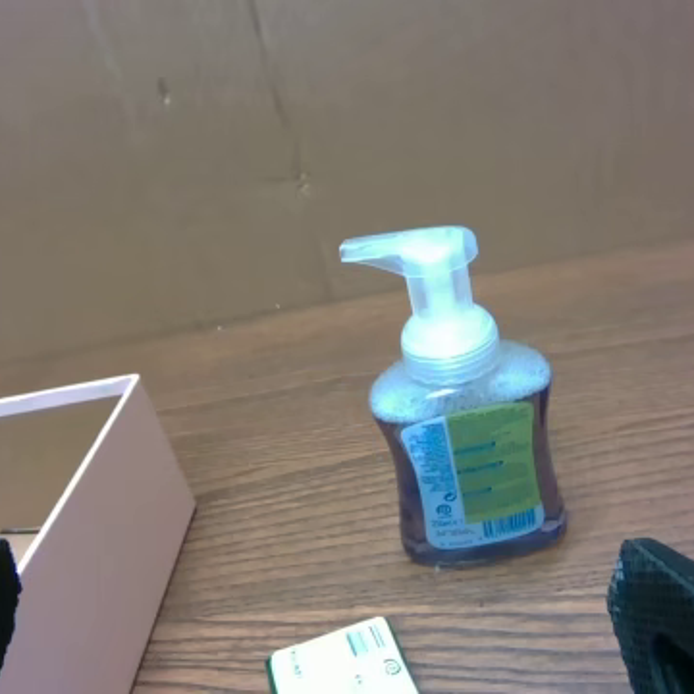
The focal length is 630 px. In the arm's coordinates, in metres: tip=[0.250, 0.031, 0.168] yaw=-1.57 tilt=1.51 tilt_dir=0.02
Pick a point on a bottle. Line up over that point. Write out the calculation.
Bottle: pixel (461, 394)
Where the gripper would land: below the image
Gap right in the image ≈ 0.046 m
Gap up in the image ≈ 0.161 m
Image right, in the arm's axes = (cos(yaw), sin(yaw)) = (cos(-1.57), sin(-1.57)) = (0.001, -1.000)
Image up, in the arm's axes = (-sin(yaw), cos(yaw)) = (1.000, 0.001)
Move = gap right * image right + gap up * image up = 0.046 * (0.001, -1.000) + 0.161 * (1.000, 0.001) = (0.161, -0.046) m
New position = tip + move = (0.250, 0.031) + (0.161, -0.046) = (0.411, -0.015) m
Distance to move = sqrt(0.161^2 + (-0.046)^2) = 0.167 m
Lined up before the move (within 0.02 m)? 0.167 >= 0.02, so no
